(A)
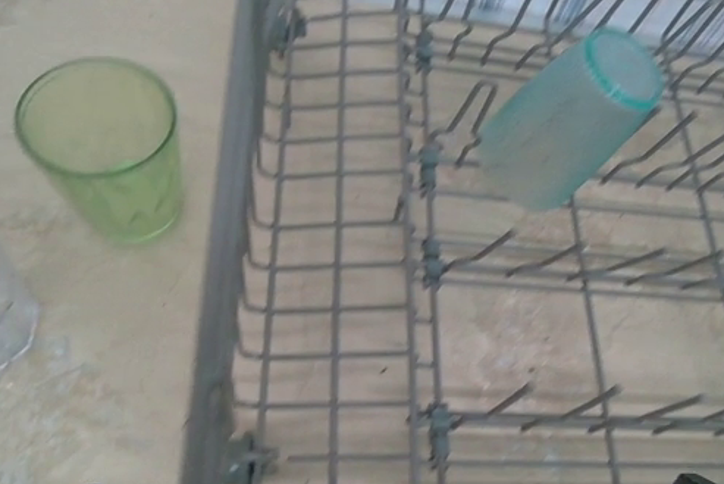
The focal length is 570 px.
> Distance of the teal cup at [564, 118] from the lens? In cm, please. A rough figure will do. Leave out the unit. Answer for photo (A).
34
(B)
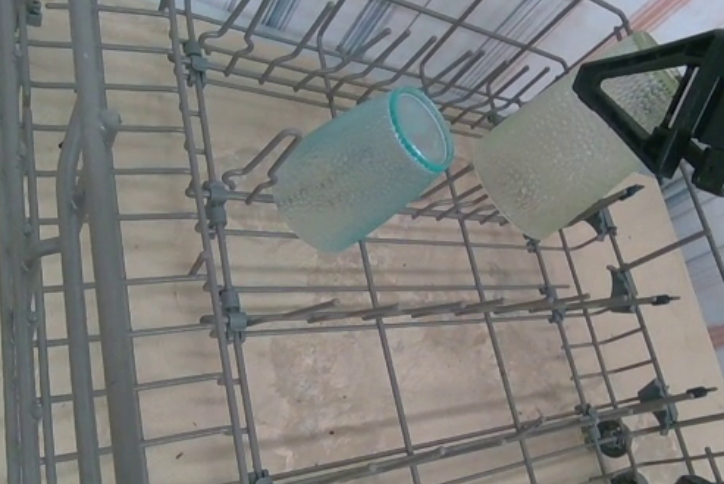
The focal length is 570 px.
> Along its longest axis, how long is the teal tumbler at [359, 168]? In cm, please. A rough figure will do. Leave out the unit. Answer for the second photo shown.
12
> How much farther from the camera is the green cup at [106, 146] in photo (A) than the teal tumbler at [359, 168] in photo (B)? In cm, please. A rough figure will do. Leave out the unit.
6
